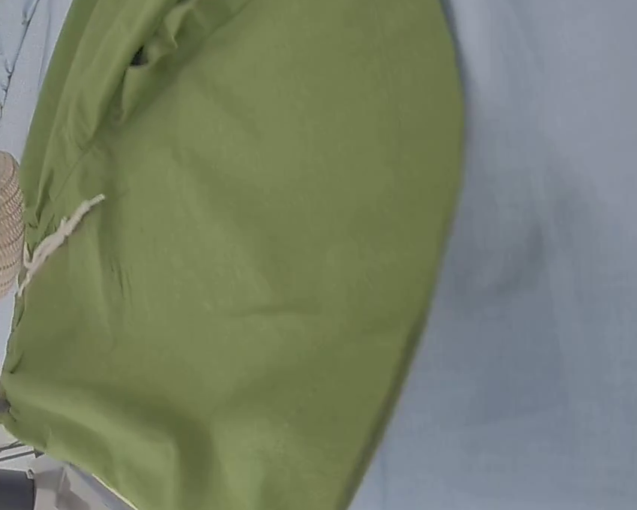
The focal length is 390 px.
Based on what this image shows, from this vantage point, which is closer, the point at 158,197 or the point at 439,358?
the point at 439,358

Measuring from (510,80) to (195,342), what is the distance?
16.2 centimetres

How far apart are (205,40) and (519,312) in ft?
0.63

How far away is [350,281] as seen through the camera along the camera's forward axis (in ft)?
0.41

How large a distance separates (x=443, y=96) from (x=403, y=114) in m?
0.01

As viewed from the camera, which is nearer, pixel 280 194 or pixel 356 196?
pixel 356 196

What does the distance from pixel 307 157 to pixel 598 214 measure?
0.314 feet

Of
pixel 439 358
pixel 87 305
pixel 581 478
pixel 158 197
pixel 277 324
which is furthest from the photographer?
pixel 87 305

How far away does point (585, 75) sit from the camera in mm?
91

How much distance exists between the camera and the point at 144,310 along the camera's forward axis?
0.21 m

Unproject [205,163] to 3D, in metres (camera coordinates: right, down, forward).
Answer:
(-0.053, -0.045, 0.183)

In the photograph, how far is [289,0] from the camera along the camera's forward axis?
154mm

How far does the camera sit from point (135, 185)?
0.23 metres

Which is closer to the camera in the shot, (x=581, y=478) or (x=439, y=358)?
(x=581, y=478)

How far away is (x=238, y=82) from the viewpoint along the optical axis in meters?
0.17

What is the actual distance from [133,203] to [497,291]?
0.698ft

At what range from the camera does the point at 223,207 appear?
0.560ft

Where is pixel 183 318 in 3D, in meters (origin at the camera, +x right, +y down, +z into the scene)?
(-0.067, 0.031, 0.185)

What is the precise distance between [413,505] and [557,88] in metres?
0.13

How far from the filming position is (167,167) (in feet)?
0.68

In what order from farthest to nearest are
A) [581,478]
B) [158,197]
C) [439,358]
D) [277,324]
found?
[158,197] → [277,324] → [439,358] → [581,478]

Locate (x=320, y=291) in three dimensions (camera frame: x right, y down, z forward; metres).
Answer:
(0.001, 0.012, 0.133)

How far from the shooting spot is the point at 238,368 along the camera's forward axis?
15.2 centimetres
